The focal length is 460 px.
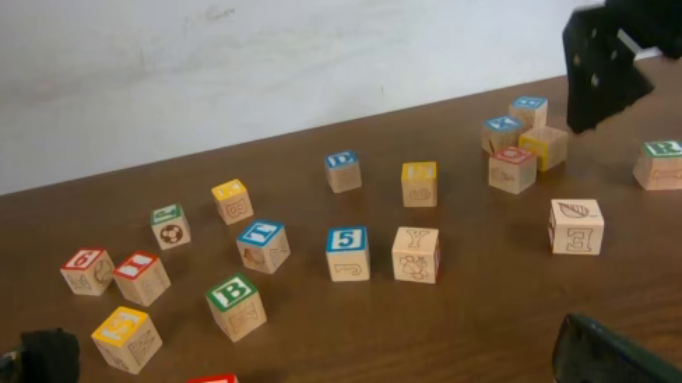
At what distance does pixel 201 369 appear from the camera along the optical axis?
0.990ft

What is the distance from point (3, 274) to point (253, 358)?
1.017 ft

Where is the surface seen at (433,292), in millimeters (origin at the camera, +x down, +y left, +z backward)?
(73, -66, -335)

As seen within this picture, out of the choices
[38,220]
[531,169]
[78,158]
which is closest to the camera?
[531,169]

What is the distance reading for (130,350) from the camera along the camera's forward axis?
29.7 cm

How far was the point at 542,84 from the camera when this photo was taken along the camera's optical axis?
62.6 centimetres

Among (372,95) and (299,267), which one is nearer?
(299,267)

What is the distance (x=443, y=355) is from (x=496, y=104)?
395mm

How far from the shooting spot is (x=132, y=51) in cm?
53.3

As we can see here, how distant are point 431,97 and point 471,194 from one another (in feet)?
0.768

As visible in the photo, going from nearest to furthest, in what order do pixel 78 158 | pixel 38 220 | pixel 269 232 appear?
pixel 269 232, pixel 38 220, pixel 78 158

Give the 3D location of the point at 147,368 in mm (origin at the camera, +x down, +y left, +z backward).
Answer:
(125, 137, -308)

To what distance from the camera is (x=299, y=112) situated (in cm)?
60.7

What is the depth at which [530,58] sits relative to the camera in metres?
0.622

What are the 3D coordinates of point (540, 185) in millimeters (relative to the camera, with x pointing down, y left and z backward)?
(-6, -180, -429)

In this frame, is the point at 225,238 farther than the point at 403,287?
Yes

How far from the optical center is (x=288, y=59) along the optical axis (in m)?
0.570

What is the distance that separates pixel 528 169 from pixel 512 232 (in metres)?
0.073

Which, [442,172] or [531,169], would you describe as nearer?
[531,169]

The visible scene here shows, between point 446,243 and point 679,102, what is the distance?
0.350 metres

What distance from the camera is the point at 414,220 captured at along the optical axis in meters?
0.413

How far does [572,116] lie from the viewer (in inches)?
13.69

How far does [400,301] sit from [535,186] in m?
0.185
